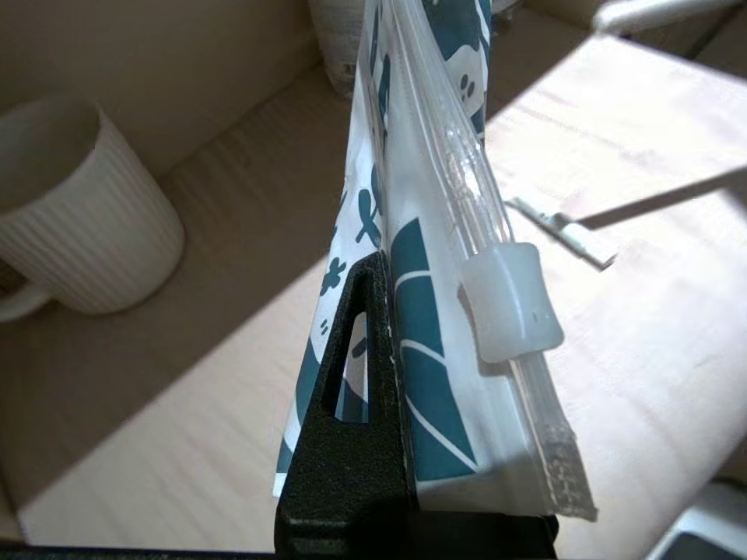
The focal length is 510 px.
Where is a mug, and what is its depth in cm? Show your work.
Pixel: (110, 239)
Endpoints: (45, 99), (63, 304)
Apparent span = √((63 - 45)² + (304 - 99)²) = 206 px
Real span ≈ 11.5 cm
Distance = focal length × real span / apparent span = 510 × 11.5 / 206 = 28.5 cm
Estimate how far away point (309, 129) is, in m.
0.358
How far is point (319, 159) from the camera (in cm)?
33.9
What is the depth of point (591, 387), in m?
0.228
